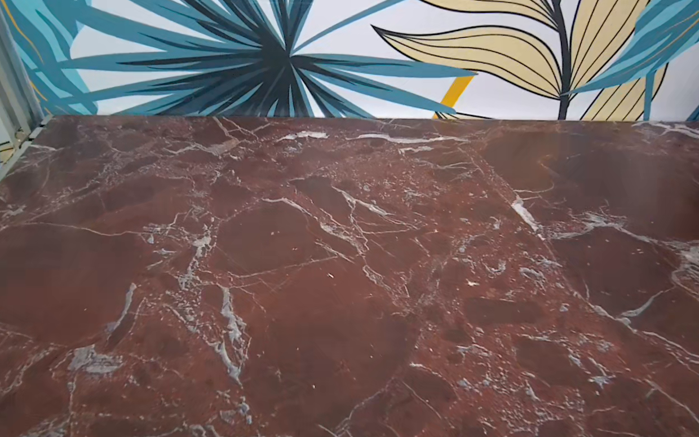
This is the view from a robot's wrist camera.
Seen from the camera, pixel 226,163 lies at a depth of 14.0 in.
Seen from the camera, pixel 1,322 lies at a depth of 7.8 in.
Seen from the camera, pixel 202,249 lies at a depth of 10.7 in.
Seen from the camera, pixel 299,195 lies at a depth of 13.2 in.
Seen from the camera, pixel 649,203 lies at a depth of 15.8 in.
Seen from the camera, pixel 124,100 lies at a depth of 16.7 in.
